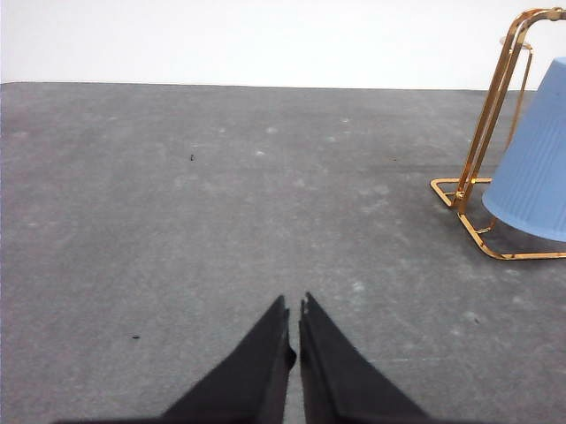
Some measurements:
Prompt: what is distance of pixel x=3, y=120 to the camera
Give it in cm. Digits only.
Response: 52.4

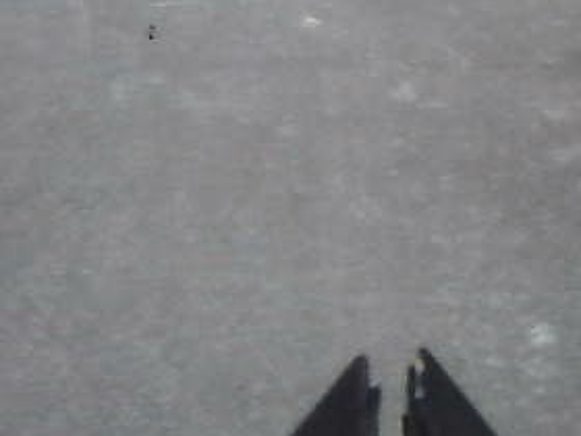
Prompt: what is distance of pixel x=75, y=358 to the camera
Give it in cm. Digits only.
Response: 28.9

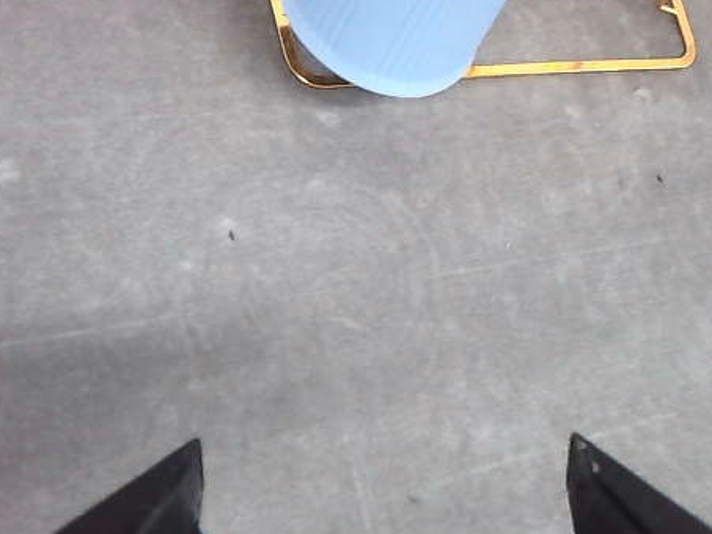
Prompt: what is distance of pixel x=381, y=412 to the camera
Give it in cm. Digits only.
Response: 27.4

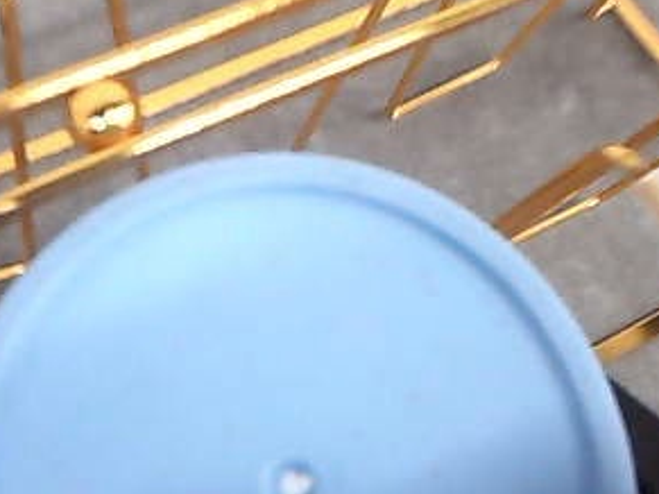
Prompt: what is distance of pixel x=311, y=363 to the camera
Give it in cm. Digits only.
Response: 9.1

